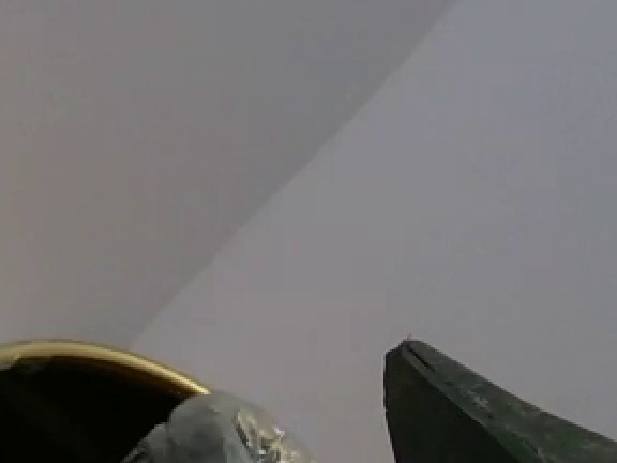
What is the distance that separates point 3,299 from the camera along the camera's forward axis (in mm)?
542

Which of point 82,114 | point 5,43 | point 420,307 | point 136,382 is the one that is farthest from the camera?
point 420,307

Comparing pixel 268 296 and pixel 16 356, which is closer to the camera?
pixel 16 356

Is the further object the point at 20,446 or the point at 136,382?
the point at 136,382

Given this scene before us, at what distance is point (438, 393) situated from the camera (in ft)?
0.41

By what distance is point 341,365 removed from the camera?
559mm

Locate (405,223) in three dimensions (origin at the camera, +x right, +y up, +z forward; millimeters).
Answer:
(61, 4, 555)

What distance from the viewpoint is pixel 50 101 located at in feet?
1.45

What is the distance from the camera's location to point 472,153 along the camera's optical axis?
0.54 m

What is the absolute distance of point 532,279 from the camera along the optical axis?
0.50 meters

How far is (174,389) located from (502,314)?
26.5 centimetres

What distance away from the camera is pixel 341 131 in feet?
1.96

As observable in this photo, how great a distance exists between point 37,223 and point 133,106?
0.10m

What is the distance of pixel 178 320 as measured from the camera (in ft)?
2.12

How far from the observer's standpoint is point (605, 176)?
49.3 centimetres

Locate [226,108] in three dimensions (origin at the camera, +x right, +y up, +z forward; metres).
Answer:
(-0.052, 0.076, 0.523)

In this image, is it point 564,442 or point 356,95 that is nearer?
point 564,442

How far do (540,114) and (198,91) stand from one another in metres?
0.20

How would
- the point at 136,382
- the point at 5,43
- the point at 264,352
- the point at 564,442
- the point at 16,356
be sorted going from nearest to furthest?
1. the point at 564,442
2. the point at 16,356
3. the point at 136,382
4. the point at 5,43
5. the point at 264,352

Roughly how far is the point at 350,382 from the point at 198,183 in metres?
0.17

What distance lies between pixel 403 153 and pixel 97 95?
0.21m

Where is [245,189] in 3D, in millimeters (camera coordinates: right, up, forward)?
(-46, 29, 596)

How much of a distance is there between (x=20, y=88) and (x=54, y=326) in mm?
225
